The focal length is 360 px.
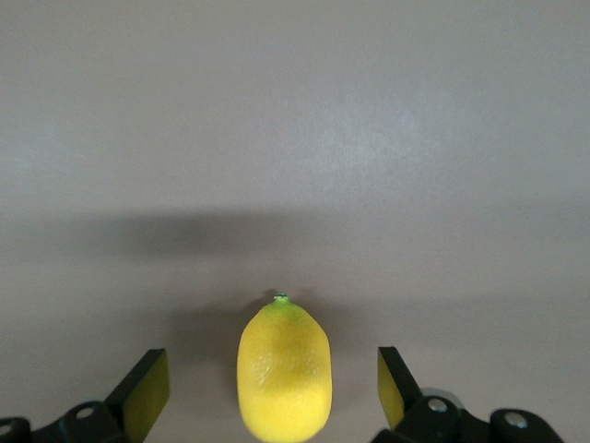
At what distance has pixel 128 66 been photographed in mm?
235

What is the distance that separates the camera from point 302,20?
0.764 ft

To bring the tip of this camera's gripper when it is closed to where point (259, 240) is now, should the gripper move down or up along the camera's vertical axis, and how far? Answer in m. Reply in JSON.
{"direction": "up", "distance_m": 0.048}

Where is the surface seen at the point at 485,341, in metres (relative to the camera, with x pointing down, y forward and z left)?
(0.085, 0.256, -0.136)

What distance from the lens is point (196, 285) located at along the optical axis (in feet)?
0.822

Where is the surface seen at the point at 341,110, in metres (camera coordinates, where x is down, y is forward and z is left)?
(-0.076, 0.239, -0.030)

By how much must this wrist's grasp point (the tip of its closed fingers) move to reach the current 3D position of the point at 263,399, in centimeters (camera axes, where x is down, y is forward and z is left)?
(3.9, 3.5, 0.8)

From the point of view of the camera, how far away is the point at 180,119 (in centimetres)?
23.9

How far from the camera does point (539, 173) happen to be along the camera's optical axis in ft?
0.801

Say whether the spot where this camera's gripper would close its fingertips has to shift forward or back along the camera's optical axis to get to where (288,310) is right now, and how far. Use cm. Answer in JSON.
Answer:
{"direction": "forward", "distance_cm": 6.1}

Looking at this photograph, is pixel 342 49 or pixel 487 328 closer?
pixel 342 49

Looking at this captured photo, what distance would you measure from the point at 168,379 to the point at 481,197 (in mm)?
222

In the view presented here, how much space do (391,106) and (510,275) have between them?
146 mm

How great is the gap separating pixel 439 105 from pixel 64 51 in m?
0.252

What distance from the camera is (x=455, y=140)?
0.792ft

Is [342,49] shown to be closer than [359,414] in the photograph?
Yes

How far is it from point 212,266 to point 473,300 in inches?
7.35

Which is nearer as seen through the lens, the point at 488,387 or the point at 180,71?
the point at 180,71

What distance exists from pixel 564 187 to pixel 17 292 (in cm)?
39.0

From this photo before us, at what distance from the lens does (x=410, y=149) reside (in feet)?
0.794

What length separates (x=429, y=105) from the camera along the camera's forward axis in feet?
0.784

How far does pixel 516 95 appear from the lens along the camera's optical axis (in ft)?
0.783

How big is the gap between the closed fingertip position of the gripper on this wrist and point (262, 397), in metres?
0.053

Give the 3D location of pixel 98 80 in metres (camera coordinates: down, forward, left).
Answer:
(-0.095, 0.236, 0.133)

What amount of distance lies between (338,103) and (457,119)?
0.081 m
